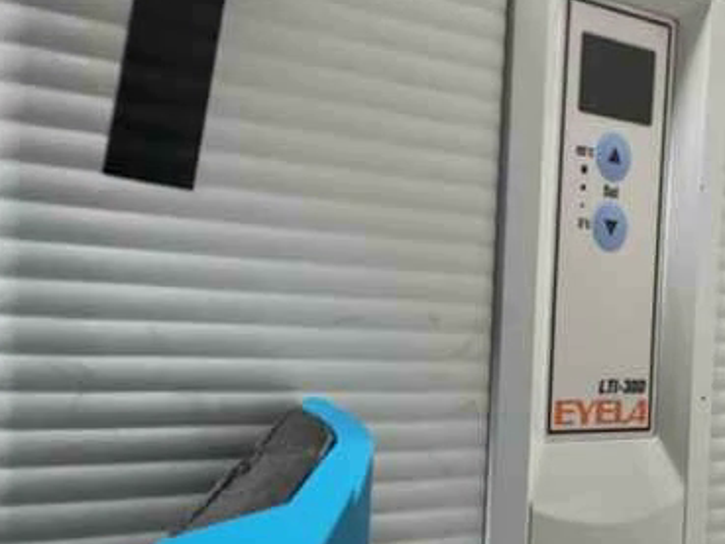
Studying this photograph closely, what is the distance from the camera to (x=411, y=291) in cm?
16.6

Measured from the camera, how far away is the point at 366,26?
0.533 feet

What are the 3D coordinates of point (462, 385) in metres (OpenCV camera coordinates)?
(0.020, 0.022, 0.171)

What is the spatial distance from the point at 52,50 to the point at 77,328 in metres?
0.042

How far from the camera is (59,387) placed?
0.134 metres

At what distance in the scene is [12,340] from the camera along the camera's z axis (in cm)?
13.2

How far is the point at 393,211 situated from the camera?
0.165m

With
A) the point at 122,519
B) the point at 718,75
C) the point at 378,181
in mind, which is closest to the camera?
the point at 122,519

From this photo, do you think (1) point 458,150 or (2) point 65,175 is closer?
(2) point 65,175

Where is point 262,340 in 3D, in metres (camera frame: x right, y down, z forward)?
(-0.017, 0.012, 0.152)

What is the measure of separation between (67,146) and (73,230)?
1.3 cm

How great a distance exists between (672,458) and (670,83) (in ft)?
0.268

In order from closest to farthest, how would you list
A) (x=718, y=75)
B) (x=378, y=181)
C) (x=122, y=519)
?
(x=122, y=519) → (x=378, y=181) → (x=718, y=75)

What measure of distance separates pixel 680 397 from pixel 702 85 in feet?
0.223

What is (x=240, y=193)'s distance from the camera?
15.1 cm

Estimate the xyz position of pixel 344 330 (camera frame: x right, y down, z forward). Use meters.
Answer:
(-0.003, 0.011, 0.159)

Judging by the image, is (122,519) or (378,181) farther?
(378,181)

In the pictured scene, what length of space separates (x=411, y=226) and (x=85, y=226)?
0.059m

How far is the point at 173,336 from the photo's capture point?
14.4cm

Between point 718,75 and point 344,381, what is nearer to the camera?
point 344,381

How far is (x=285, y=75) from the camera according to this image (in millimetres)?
155

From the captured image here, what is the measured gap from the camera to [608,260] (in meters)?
0.189

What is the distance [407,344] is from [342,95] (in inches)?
1.84
